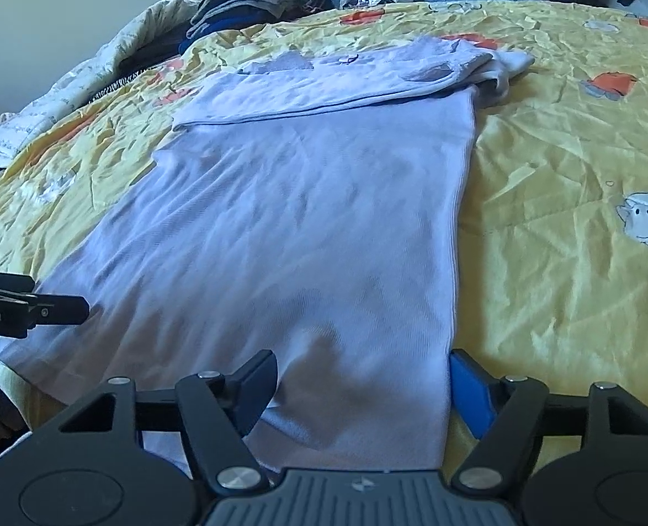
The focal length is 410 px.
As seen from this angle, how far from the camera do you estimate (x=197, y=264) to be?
0.785 ft

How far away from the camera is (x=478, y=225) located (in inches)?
8.09

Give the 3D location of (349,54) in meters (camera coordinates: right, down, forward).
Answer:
(0.029, -0.280, 0.502)

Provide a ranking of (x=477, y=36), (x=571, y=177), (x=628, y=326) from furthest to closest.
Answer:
(x=477, y=36)
(x=571, y=177)
(x=628, y=326)

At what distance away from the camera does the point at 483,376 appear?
0.358 feet

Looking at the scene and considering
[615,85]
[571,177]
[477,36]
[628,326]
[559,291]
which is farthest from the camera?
[477,36]

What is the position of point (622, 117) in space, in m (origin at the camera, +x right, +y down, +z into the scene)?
(0.242, -0.121, 0.257)

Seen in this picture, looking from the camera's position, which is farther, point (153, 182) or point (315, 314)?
point (153, 182)

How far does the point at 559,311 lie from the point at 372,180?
143 mm

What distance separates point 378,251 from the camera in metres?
0.206

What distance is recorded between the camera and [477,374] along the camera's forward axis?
4.38 inches

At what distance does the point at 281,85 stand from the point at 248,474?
0.444 m

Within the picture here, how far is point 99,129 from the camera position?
1.792 feet

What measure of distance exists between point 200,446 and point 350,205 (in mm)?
192

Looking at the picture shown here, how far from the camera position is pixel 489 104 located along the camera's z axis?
30.6cm

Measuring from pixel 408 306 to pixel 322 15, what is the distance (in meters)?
0.889

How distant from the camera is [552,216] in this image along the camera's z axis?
0.196 m

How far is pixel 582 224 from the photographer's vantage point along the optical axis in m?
0.187

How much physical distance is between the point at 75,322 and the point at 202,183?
0.475 ft

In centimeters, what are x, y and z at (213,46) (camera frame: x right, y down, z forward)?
(-22.9, -43.3, 72.4)

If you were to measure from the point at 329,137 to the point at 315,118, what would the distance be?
49 millimetres

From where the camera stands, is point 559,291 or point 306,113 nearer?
point 559,291

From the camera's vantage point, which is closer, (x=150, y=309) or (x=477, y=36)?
(x=150, y=309)
